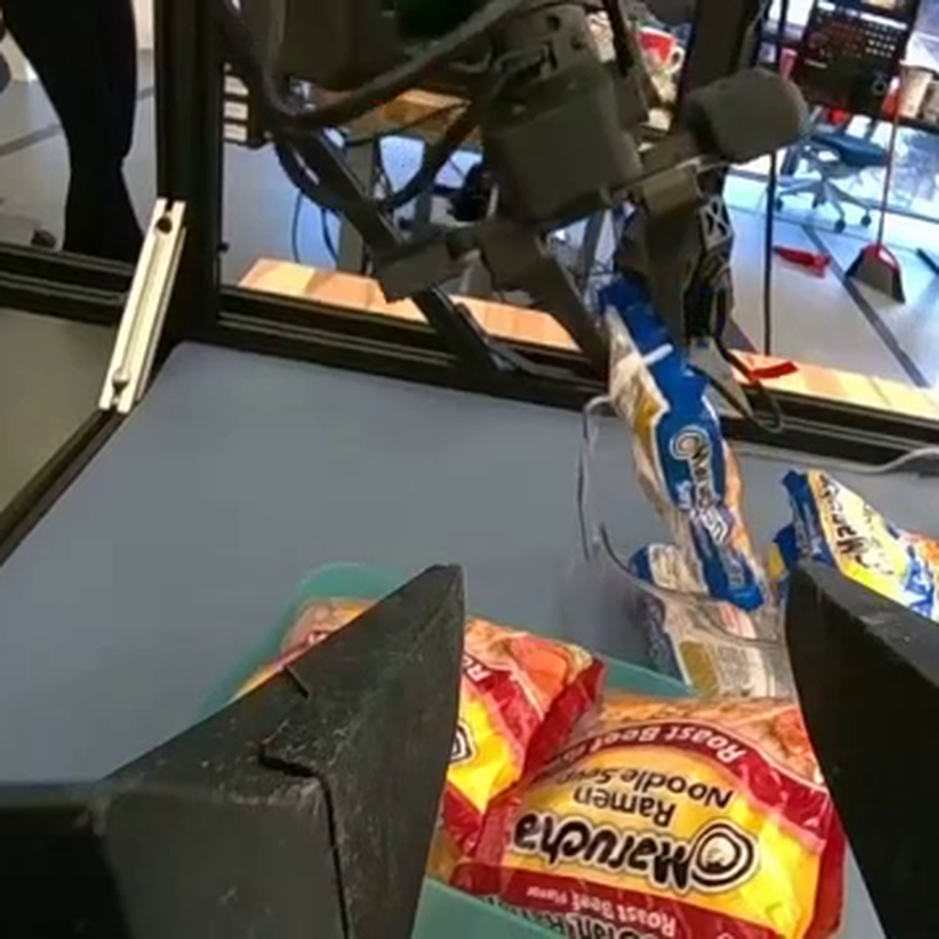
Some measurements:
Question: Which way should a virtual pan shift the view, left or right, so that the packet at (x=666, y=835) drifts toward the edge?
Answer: left

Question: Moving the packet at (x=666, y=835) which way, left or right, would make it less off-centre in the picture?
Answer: left

